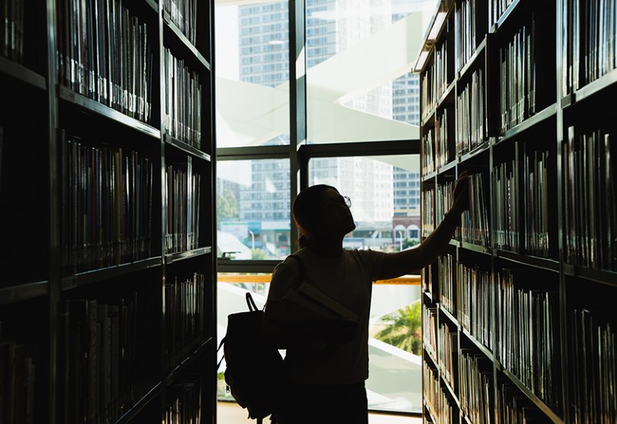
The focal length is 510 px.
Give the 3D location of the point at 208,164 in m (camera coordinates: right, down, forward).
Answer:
(-0.50, -0.24, 2.52)

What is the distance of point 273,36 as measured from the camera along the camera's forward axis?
410cm

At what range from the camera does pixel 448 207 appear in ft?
8.77

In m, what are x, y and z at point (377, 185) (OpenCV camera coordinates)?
(0.55, -0.21, 4.02)

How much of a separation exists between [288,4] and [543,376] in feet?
11.5

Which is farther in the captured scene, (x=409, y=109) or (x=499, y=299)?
(x=409, y=109)

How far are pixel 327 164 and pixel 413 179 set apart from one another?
697 mm

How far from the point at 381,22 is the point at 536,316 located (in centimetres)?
311

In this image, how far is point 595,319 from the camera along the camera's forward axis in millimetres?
1073

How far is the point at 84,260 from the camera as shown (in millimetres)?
1294

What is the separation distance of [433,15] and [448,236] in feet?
4.10

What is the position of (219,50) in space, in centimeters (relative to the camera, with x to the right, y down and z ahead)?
(-74, -134, 419)

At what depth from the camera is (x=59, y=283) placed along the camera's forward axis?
3.71 feet

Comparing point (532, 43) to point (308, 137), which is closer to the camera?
point (532, 43)

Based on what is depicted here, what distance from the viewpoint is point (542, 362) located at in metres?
1.37

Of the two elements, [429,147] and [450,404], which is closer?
[450,404]

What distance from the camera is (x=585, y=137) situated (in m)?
1.08

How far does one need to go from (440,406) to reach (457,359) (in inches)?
21.1

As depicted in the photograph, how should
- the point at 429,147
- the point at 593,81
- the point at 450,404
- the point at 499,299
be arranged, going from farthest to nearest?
the point at 429,147 > the point at 450,404 > the point at 499,299 > the point at 593,81

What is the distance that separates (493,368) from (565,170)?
94 cm

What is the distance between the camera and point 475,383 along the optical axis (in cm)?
213

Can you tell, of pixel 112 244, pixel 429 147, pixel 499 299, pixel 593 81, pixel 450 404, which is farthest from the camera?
pixel 429 147

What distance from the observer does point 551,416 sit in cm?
128
